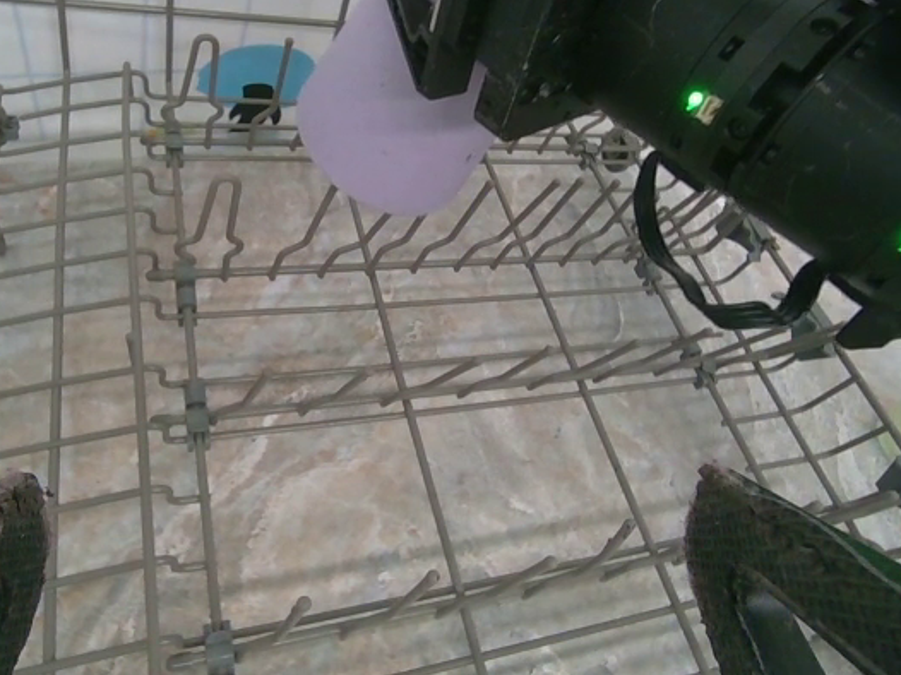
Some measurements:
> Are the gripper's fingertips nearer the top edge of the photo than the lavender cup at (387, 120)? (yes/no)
No.
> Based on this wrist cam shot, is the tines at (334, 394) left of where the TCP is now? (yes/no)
Yes.
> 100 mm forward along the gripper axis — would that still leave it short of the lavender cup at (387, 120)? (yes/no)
Yes.
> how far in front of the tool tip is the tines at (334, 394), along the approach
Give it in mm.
235
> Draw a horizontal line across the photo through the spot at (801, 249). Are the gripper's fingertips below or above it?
Below.
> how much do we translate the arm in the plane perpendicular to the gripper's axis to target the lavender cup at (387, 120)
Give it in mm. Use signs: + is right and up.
(9, 7)
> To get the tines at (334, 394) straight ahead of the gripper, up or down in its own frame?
down
